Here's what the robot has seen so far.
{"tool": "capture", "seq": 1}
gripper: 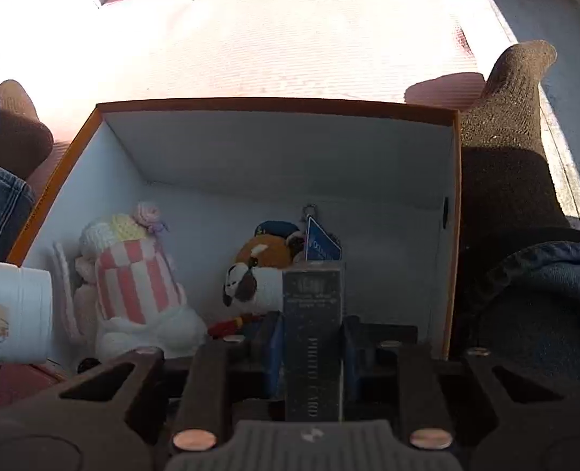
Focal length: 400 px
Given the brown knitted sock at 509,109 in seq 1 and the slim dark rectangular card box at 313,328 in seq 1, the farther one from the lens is the brown knitted sock.
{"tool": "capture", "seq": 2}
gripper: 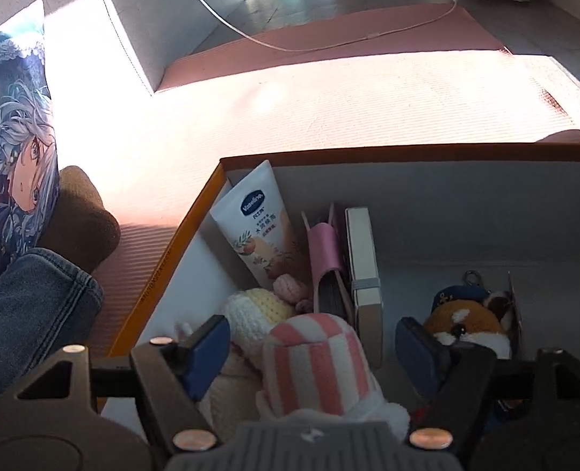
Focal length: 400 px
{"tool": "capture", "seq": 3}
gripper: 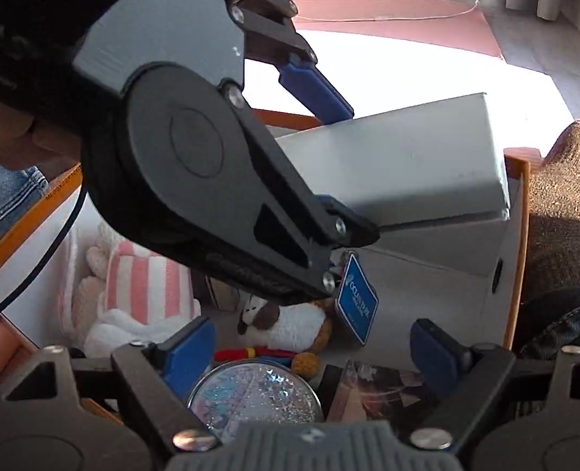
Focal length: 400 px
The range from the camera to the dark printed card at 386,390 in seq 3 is 0.182 metres.
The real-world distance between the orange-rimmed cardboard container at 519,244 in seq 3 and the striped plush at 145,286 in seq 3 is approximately 0.190 metres.
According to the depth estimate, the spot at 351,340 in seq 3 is 0.242 metres from the camera.
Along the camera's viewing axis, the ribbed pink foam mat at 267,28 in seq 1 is 0.523 metres out.
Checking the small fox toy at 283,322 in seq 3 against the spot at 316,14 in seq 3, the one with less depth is the small fox toy at 283,322 in seq 3.
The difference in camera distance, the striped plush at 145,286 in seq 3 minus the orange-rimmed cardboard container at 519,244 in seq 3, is 0.042 metres.
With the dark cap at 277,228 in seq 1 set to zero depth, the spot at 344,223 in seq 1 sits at 0.047 metres.
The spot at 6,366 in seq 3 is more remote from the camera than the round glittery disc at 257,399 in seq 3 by 0.095 metres.
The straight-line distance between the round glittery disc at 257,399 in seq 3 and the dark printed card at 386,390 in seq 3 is 0.063 metres.
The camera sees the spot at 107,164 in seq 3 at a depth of 0.076 metres.
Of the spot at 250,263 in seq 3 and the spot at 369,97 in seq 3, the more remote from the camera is the spot at 369,97 in seq 3.
